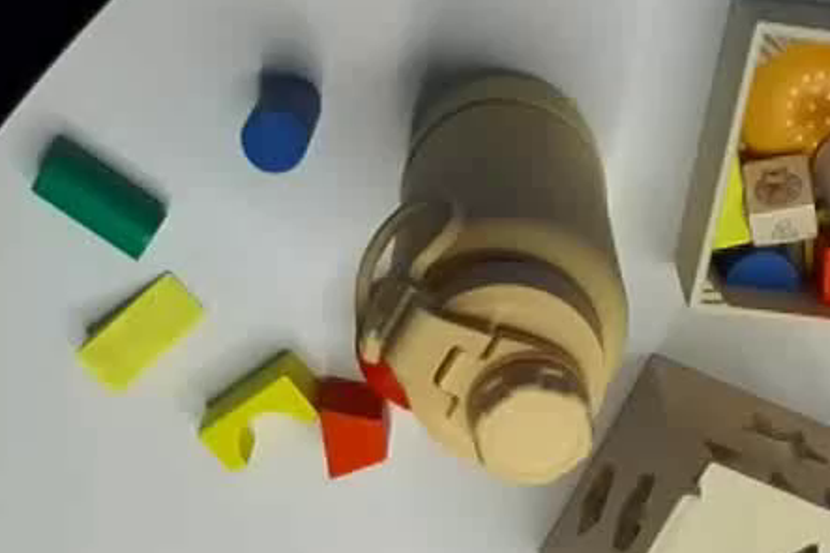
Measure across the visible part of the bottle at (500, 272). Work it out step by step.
Real size ≈ 9.4 cm
Endpoints: (378, 229), (625, 316)
Apparent size = √((625 - 378)² + (316 - 229)²) = 262 px
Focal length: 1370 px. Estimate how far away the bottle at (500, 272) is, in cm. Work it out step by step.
Distance = focal length · real size / apparent size = 1370 · 9.4 / 262 = 49.2 cm
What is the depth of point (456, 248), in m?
0.47
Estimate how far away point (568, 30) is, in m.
0.63
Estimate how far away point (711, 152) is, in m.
0.63
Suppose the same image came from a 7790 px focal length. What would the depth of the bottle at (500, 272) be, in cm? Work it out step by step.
Distance = focal length · real size / apparent size = 7790 · 9.4 / 262 = 279.5 cm
